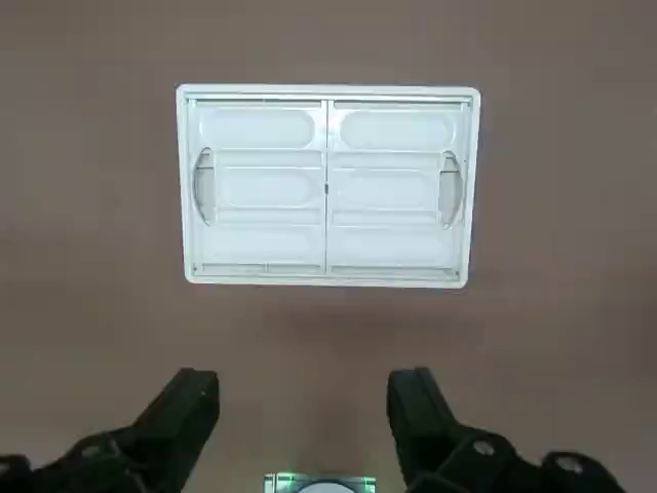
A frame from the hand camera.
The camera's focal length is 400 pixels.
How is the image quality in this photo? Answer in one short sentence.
The image is slightly soft, with the pale areas looking bright and washed out.

How far is the surface at [548, 261] from me, looking through this camera?
about 0.610 m

In this photo, does the surface at [132, 145] lie less than 1 m from the point the shot was taken from? Reply YES or NO.
YES

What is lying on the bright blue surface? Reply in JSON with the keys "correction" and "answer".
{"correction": "The surface is brown, not bright blue.", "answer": "A white rectangular box-like object with two panels"}

From this vantage point, how far off is the white folding storage box seen at [326, 185]?
about 0.573 m

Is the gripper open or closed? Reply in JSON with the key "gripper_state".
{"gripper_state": "open"}

